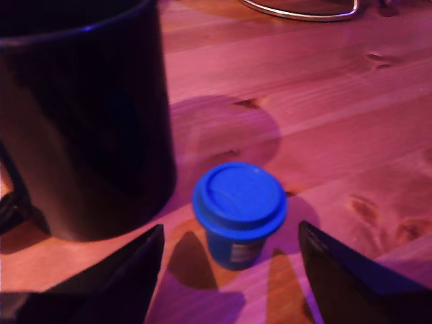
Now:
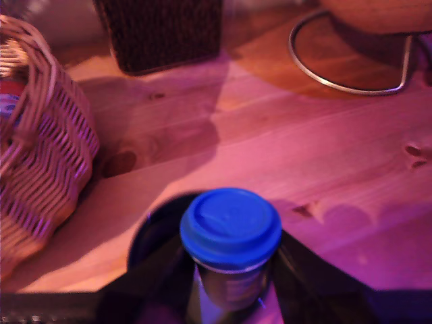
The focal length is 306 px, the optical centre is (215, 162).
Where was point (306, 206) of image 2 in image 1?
[252, 100]
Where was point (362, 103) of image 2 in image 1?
[314, 26]
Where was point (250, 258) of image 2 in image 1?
moved
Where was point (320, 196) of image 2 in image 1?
[269, 91]
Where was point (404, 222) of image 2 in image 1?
[374, 109]
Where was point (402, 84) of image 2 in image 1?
[355, 8]
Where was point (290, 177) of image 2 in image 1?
[233, 78]
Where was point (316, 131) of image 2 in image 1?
[265, 45]
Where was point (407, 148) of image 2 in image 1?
[368, 55]
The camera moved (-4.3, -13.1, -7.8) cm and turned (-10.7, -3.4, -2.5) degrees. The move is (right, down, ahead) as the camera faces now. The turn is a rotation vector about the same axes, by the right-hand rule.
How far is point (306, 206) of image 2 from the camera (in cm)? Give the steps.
Match in image 1: (252, 100)
Lens distortion: small
Without the rotation = (252, 100) rotated by (10.7, 3.4, 2.5) degrees = (277, 39)
Shift in y = 39 - 206 = -167 px
Pixels from centre = 39 - 162 = -123 px
Depth = (focal length * move down - pixels from centre * move ahead) / shift = (306 * (-13.1) - (-123) * (-7.8)) / (-167) = (-4008.6 - 959.4) / (-167) = -4968 / (-167) = 29.7 cm
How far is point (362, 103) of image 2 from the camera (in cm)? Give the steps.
Match in image 1: (314, 26)
Lens distortion: small
Without the rotation = (314, 26) rotated by (10.7, 3.4, 2.5) degrees = (355, -48)
Shift in y = -48 - 103 = -151 px
Pixels from centre = -48 - 162 = -210 px
Depth = (focal length * move down - pixels from centre * move ahead) / shift = (306 * (-13.1) - (-210) * (-7.8)) / (-151) = (-4008.6 - 1638) / (-151) = -5646.6 / (-151) = 37.4 cm
